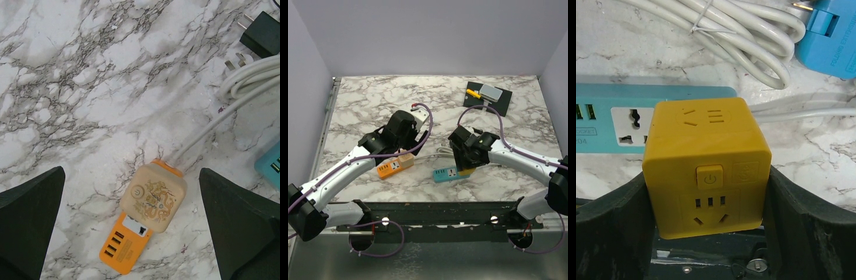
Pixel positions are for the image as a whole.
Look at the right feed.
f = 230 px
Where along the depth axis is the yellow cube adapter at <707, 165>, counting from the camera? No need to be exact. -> 11 cm
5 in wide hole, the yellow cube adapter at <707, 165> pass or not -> yes
